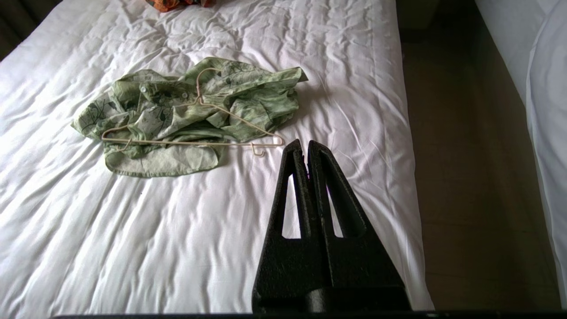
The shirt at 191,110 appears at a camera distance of 0.648 metres.
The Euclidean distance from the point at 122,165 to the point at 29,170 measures 0.194 metres.
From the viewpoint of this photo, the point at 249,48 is 0.833 metres away.
